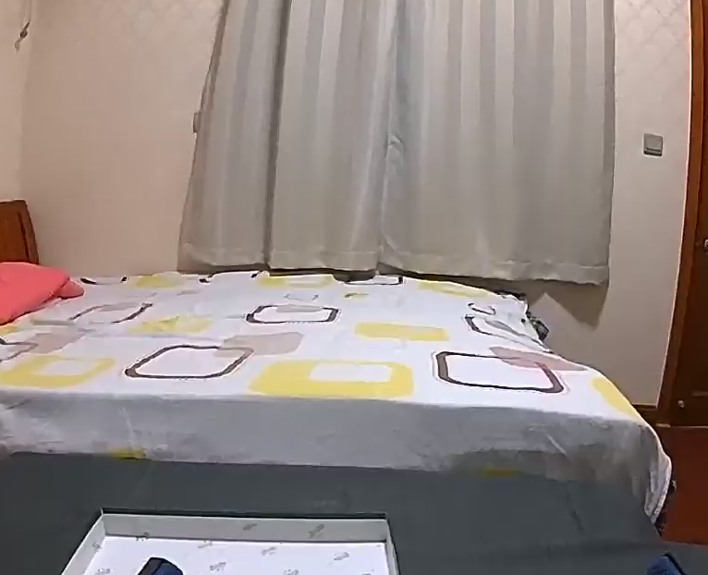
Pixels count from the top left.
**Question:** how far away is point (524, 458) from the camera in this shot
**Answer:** It's roughly 0.77 m from the lens.

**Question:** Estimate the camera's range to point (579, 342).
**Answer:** About 2.21 m.

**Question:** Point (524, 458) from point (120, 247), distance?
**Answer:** approx 2.05 m

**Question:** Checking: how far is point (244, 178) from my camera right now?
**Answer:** Around 2.19 m.

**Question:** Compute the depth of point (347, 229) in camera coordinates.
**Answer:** The camera is 2.14 m from point (347, 229).

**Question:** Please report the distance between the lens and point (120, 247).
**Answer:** Around 2.33 m.

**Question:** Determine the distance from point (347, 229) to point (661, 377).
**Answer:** Somewhere around 1.49 m.

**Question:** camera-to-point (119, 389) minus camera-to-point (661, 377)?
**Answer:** Just about -1.33 m.

